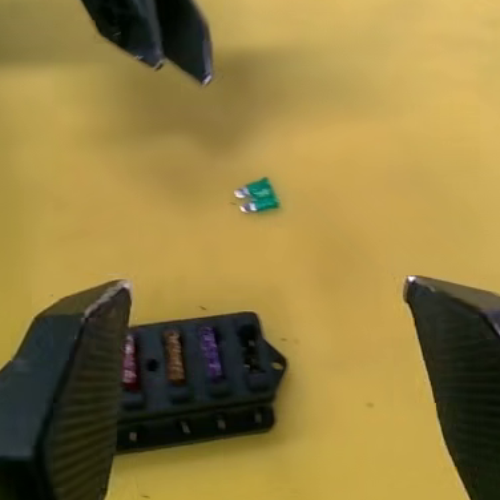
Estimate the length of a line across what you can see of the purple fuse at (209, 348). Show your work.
Real size ≈ 2.2 cm
Opposite edges: (205, 325), (216, 379)
Size in the image = sqrt((216 - 205)^2 + (379 - 325)^2) = 55 px
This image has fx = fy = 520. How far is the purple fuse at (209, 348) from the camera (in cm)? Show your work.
Distance = focal length * real size / size in the image = 520 * 2.2 / 55 = 20.8 cm
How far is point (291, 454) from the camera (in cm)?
21.1
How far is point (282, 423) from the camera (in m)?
0.22
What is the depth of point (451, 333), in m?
0.09
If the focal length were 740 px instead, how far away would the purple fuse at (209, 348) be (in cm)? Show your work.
Distance = focal length * real size / size in the image = 740 * 2.2 / 55 = 29.6 cm
